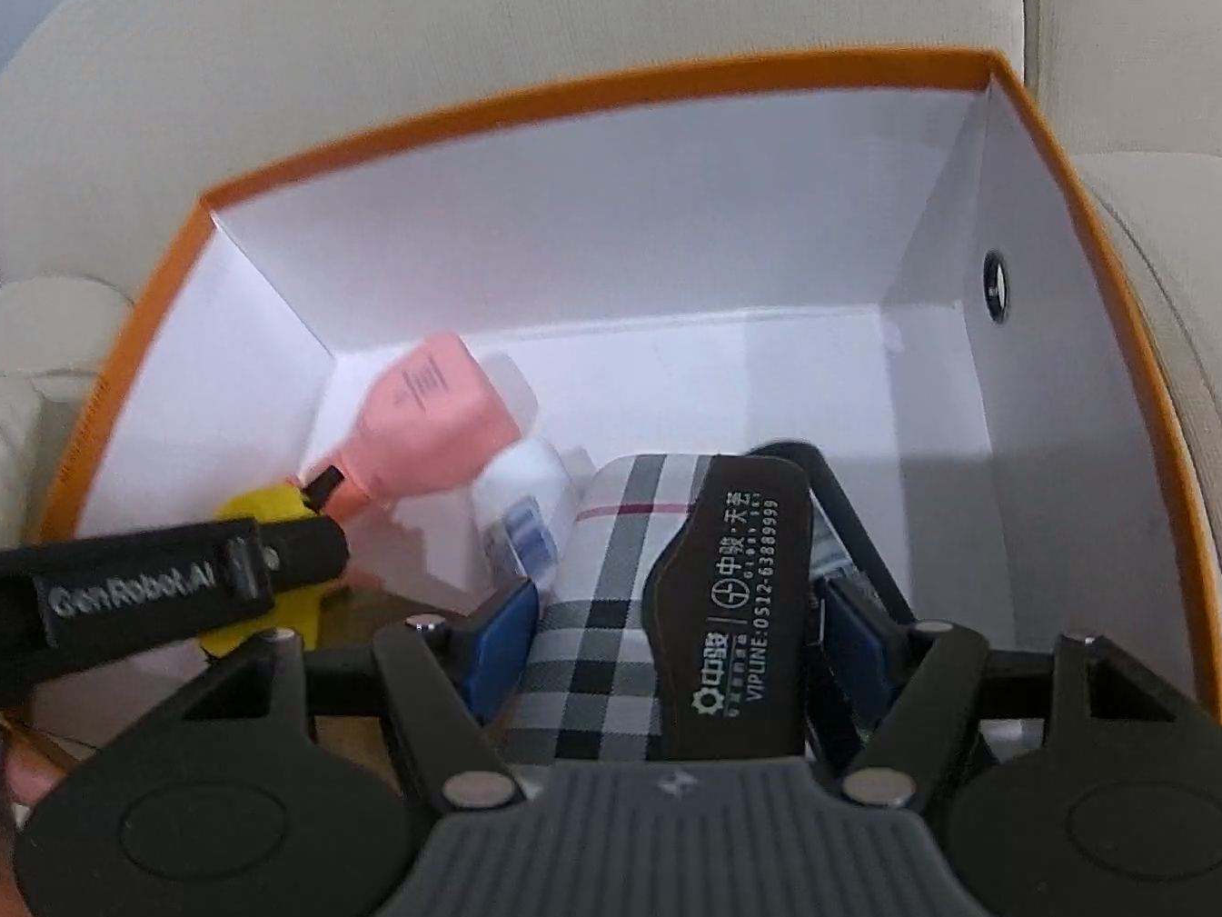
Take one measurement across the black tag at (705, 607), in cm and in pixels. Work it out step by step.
Real size: about 2.9 cm
Endpoints: (643, 605), (806, 611)
Size in the image = sqrt((806 - 643)^2 + (611 - 605)^2) = 163 px
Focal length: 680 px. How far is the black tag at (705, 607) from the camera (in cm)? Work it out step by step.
Distance = focal length * real size / size in the image = 680 * 2.9 / 163 = 12.1 cm
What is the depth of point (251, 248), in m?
0.232
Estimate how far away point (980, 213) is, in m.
0.201
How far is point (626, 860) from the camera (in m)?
0.047
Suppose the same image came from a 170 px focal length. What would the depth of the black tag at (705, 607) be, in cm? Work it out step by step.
Distance = focal length * real size / size in the image = 170 * 2.9 / 163 = 3.0 cm
